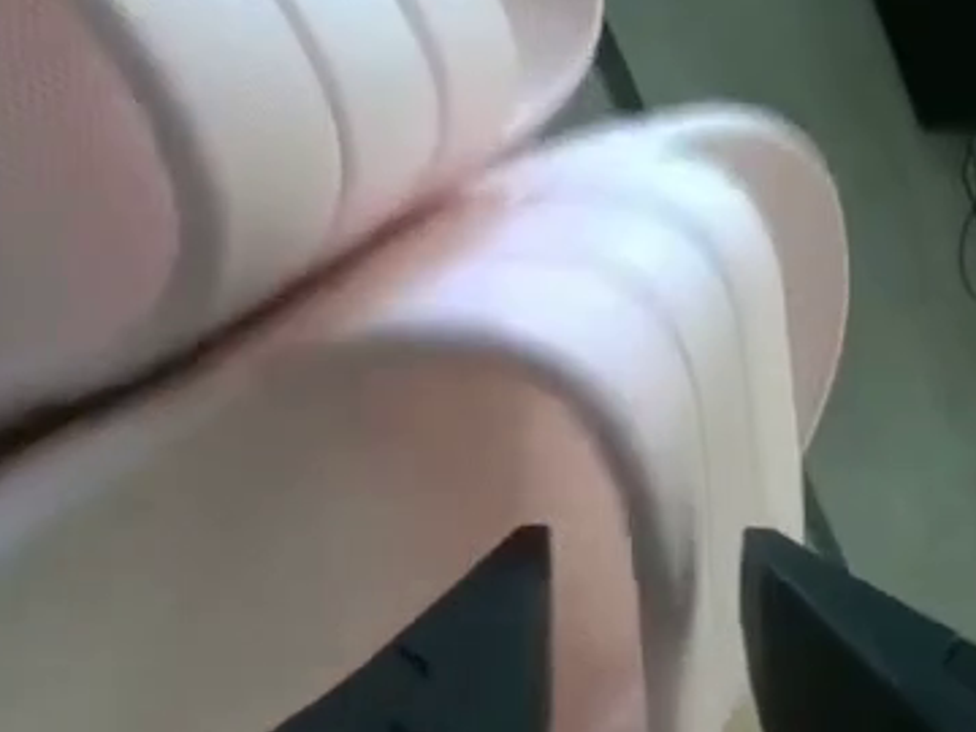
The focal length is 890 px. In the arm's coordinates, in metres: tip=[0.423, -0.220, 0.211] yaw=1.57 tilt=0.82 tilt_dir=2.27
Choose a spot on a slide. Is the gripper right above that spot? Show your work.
Slide: pixel (654, 567)
Spot straight below the gripper: (670, 562)
Offset right in the picture ≈ -0.005 m
Offset up in the picture ≈ 0.000 m
Picture right, in the arm's axes = (cos(yaw), sin(yaw)) = (cos(1.57), sin(1.57)) = (0.001, 1.000)
Picture up, in the arm's axes = (-sin(yaw), cos(yaw)) = (-1.000, 0.001)
Move = offset right × picture right + offset up × picture up = -0.005 × (0.001, 1.000) + 0.000 × (-1.000, 0.001) = (0.000, -0.005) m
New position = tip + move = (0.423, -0.220) + (0.000, -0.005) = (0.423, -0.225) m
Distance to move = √(0.000² + (-0.005)²) = 0.005 m
Lined up (within 0.02 m)? 0.005 < 0.02, so yes
